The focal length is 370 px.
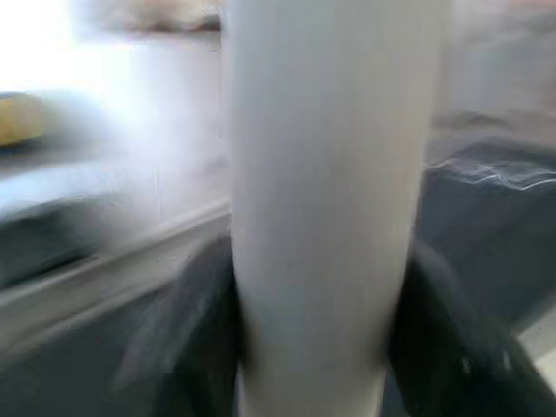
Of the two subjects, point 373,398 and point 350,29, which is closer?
point 350,29

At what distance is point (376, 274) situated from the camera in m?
0.064

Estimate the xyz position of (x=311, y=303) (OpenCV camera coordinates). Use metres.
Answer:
(0.006, 0.016, 0.063)

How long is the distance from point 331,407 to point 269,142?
0.054m

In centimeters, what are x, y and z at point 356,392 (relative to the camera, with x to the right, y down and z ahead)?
(1.6, 3.7, 7.3)

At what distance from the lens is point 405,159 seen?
0.196 feet

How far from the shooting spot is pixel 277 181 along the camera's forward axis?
0.058m

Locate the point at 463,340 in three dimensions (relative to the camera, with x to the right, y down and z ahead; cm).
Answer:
(3.0, 2.1, 5.9)

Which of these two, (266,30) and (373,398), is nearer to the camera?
(266,30)

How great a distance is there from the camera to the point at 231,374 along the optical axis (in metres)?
0.074

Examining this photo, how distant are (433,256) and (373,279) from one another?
1.8 cm

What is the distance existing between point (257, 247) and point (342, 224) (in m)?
0.015

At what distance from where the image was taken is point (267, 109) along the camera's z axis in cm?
5.7

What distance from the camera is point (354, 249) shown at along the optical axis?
6.0 centimetres

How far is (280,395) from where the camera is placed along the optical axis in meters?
0.073

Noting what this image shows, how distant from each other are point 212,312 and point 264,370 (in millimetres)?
19

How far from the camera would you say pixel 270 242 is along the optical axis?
61 millimetres

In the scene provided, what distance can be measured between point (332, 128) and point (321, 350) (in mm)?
40

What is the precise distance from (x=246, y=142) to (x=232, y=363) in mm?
44

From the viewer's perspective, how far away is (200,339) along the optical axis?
60 mm
